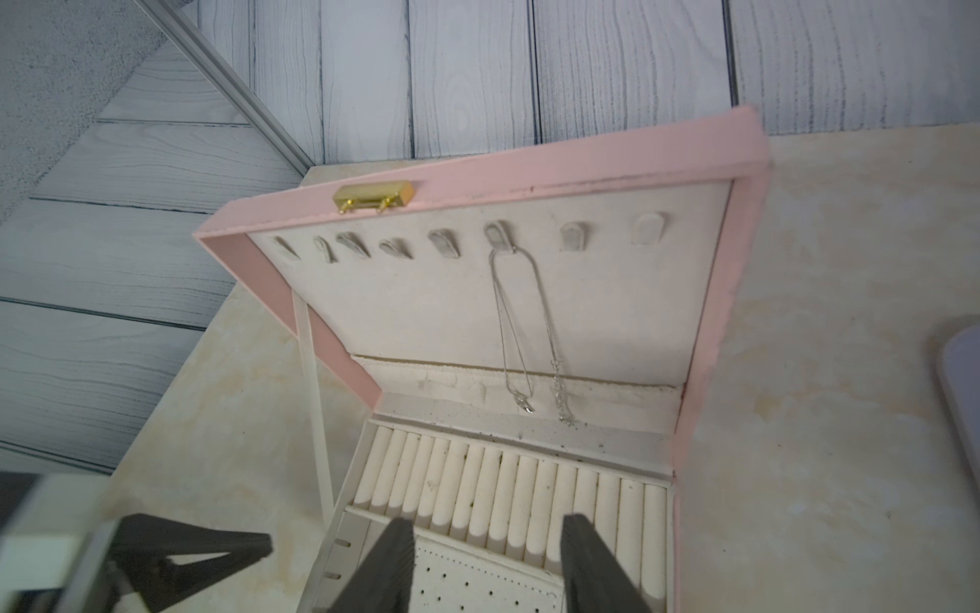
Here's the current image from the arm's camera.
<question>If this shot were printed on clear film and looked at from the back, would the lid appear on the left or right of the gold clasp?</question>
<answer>left</answer>
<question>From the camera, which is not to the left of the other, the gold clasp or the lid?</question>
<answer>the lid</answer>
